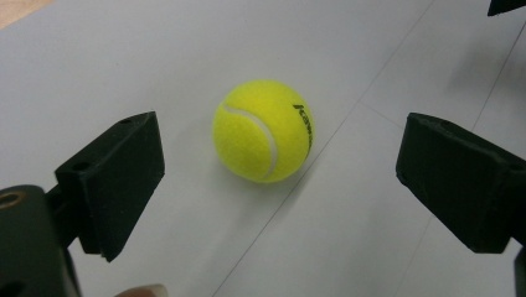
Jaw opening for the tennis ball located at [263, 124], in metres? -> Around 0.060 meters across.
